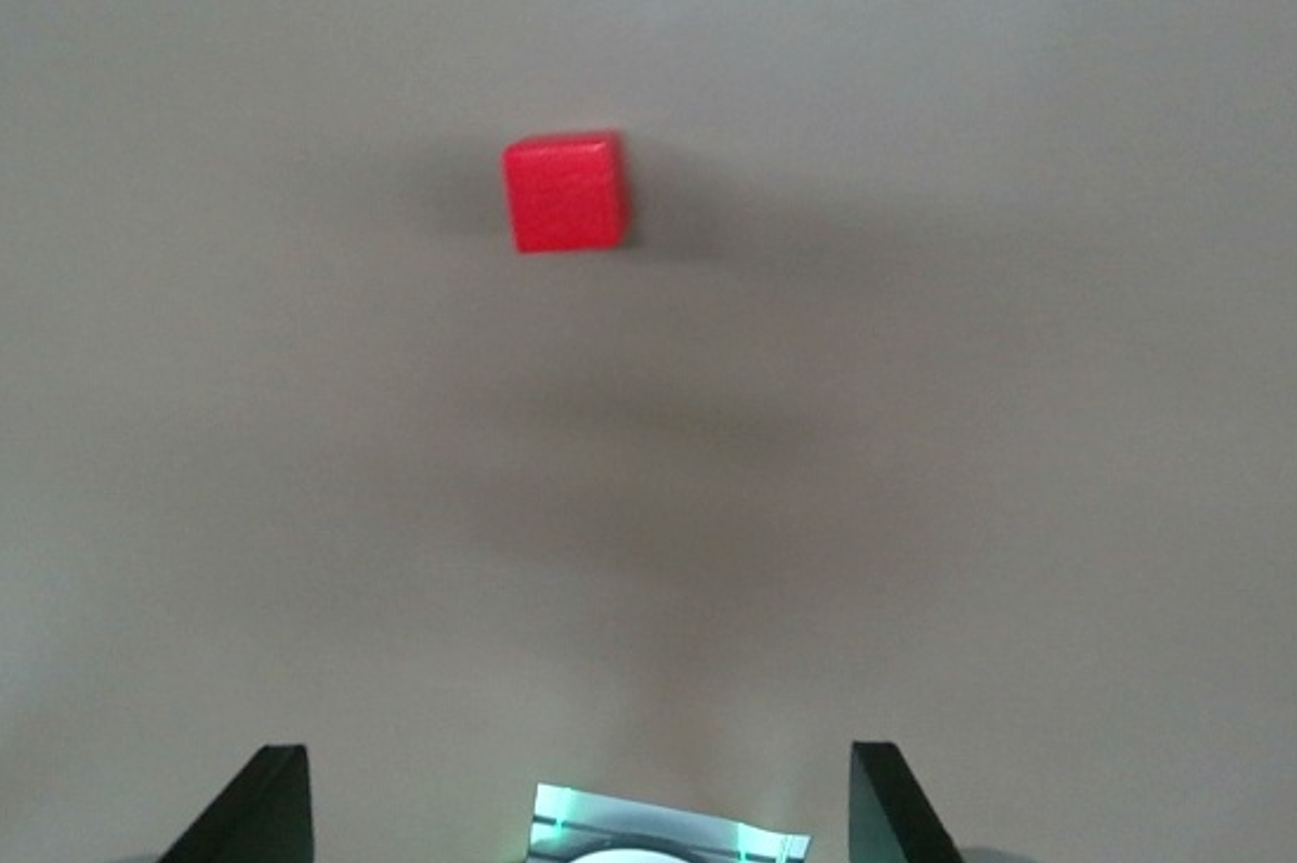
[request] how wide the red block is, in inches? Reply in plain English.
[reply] Maybe 2.1 inches.
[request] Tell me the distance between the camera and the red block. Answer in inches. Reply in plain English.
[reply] Around 16.3 inches.
